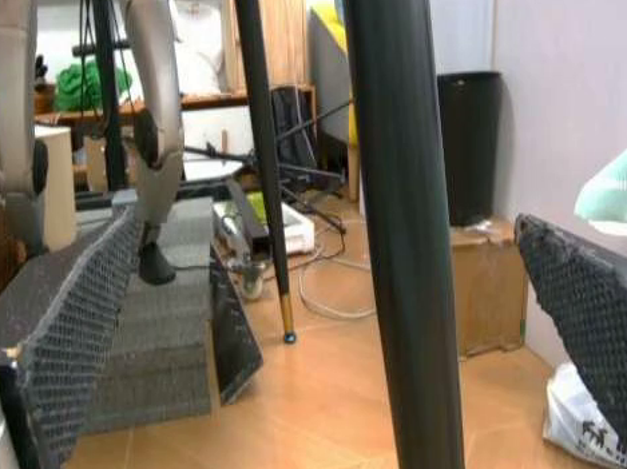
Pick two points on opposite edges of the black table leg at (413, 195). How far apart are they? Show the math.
Real size ≈ 4.8 cm
Opposite edges: (365, 201), (445, 192)
Apparent size = √((445 − 365)² + (201 − 192)²) = 81 px
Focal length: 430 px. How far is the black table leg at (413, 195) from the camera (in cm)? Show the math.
Distance from the camera = focal length × real size ÷ apparent size = 430 × 4.8 ÷ 81 = 25.5 cm
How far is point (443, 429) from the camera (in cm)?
26.7
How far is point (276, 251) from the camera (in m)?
0.953
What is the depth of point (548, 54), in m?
0.841
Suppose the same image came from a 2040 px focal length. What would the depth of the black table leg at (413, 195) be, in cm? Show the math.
Distance from the camera = focal length × real size ÷ apparent size = 2040 × 4.8 ÷ 81 = 120.9 cm
